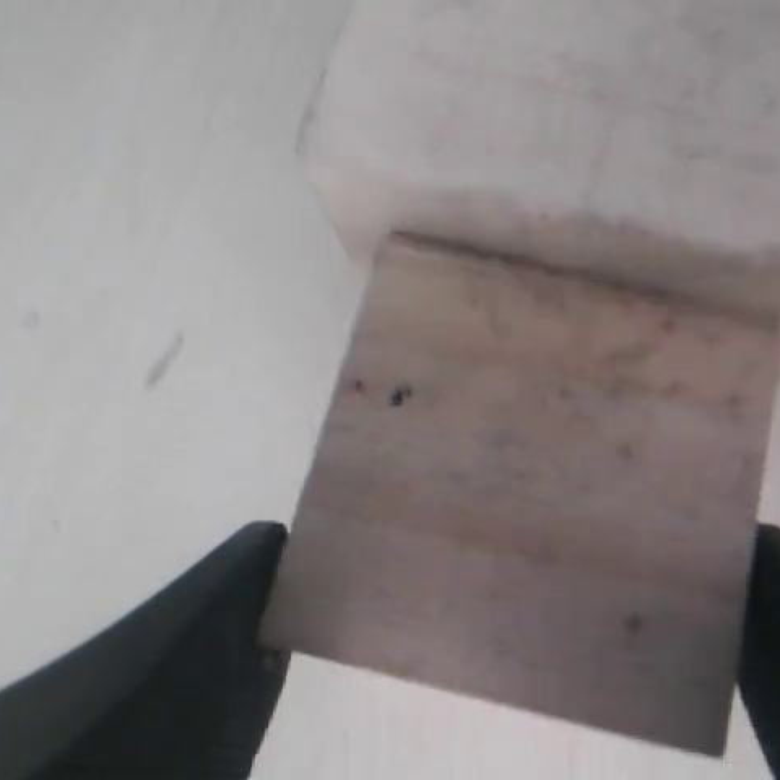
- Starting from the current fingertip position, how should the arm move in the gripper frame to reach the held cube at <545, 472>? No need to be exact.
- 1 cm to the right, 2 cm up and 1 cm back.
